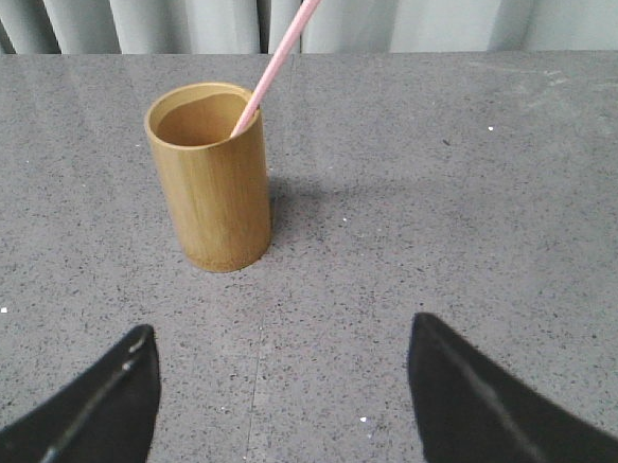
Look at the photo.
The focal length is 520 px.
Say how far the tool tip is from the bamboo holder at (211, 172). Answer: Approximately 243 millimeters
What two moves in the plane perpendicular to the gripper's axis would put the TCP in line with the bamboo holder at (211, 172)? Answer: Left by 50 millimeters, down by 24 millimeters
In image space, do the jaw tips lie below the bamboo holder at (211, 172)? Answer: Yes
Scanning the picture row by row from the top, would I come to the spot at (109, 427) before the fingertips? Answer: No
